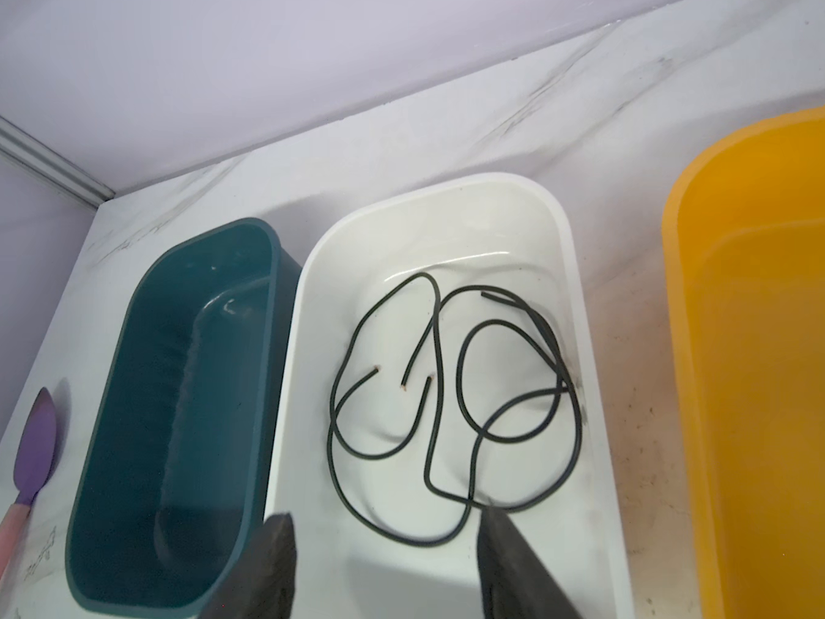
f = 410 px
Input: Tell me whether the yellow tub near [818, 223] needs to go down or up in the image to reach the white tub near [386, 613]. Return JSON.
Output: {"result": "down"}
Input: Quick one: left or right to back the gripper off from the teal bin near [170, 503]? Return JSON.
Output: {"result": "right"}
Input: Considering only the image's vertical axis, to reach the yellow tub near [818, 223], which way does the teal bin near [170, 503] need to move? Return JSON.
Output: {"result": "up"}
Input: The yellow tub near [818, 223] to the right of fingertips? Return JSON.
Output: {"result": true}
Input: Does sliding the teal bin near [170, 503] across to the yellow tub near [818, 223] bring it closer to the camera or take it farther from the camera? Return JSON.
Output: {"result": "closer"}
Input: The white tub near [386, 613]: which way does the yellow tub near [818, 223] have to move to get there, right or left? Return JSON.
Output: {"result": "left"}
Input: If the gripper moves 10 centimeters straight forward, do its fingertips overshoot the position level with the white tub near [386, 613]? Return JSON.
Output: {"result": true}
